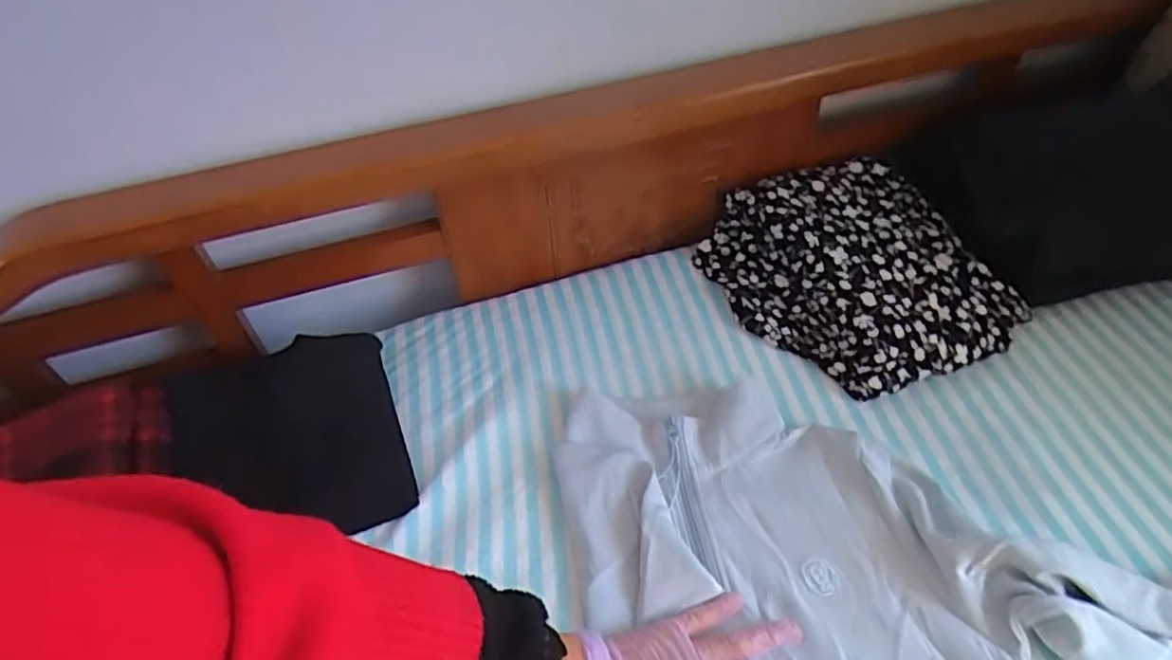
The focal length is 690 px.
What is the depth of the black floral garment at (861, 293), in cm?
72.4
